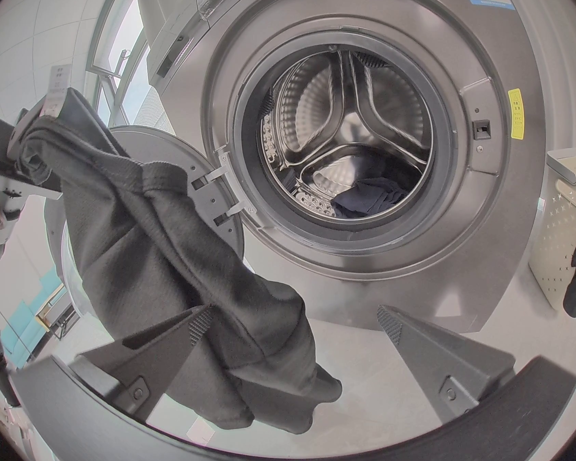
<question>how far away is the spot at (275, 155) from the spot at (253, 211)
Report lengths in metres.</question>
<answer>0.282</answer>
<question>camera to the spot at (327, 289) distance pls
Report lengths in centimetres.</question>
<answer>38.9</answer>
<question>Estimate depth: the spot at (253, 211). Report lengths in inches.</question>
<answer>14.0</answer>
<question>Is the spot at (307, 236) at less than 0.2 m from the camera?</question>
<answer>no</answer>
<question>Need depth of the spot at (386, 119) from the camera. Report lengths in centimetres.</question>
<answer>35.8</answer>
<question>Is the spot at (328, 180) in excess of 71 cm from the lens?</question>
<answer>no</answer>
